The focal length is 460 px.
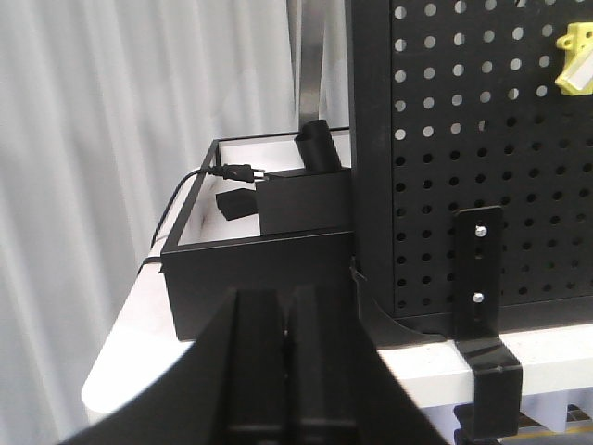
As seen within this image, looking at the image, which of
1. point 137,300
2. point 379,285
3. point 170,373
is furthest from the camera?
point 137,300

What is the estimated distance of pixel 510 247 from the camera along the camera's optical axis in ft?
0.943

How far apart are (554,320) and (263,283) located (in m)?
0.199

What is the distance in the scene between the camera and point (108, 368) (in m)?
0.316

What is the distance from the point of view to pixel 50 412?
1153 millimetres

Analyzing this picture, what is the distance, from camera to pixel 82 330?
44.28 inches

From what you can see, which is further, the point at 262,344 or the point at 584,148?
the point at 584,148

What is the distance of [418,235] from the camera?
0.924 ft

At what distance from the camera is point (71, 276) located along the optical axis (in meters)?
1.060

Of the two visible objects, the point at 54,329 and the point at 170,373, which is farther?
the point at 54,329

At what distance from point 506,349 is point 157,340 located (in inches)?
9.47

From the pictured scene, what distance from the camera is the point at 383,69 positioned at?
248 millimetres

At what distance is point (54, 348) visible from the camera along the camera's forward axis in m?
1.101

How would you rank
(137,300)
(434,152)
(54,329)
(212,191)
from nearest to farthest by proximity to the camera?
1. (434,152)
2. (137,300)
3. (212,191)
4. (54,329)

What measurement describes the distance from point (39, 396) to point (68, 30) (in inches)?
36.22

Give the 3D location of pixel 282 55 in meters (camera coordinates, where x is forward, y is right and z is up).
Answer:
(0.900, -0.001, 0.293)

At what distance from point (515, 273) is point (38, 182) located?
3.211 ft

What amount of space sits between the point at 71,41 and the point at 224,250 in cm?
79.4

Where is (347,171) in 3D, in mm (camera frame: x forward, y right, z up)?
(323, 46, 22)

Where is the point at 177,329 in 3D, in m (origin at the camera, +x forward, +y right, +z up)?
(0.332, -0.076, -0.092)

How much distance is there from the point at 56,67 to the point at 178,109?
0.247m

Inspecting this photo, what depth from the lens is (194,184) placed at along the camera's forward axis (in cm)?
47.0

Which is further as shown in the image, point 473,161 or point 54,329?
point 54,329
